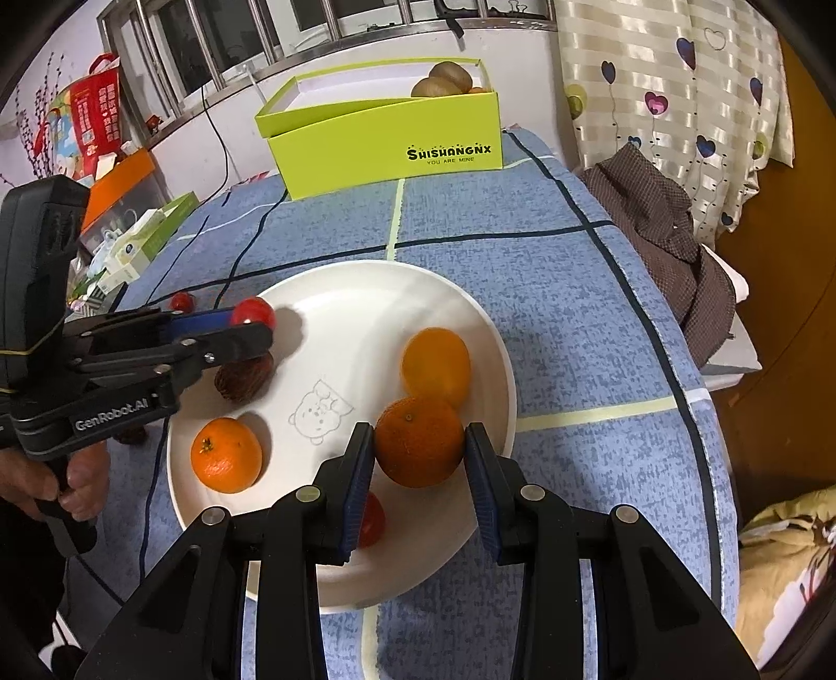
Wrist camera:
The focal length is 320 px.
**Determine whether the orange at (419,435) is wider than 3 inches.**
no

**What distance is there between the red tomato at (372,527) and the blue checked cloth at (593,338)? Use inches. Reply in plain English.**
Going straight from the red tomato at (372,527) to the blue checked cloth at (593,338) covers 5.8 inches.

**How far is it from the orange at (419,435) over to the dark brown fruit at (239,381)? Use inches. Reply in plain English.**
From the orange at (419,435) to the dark brown fruit at (239,381) it is 4.7 inches.

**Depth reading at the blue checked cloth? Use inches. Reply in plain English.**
The blue checked cloth sits 6.3 inches from the camera.

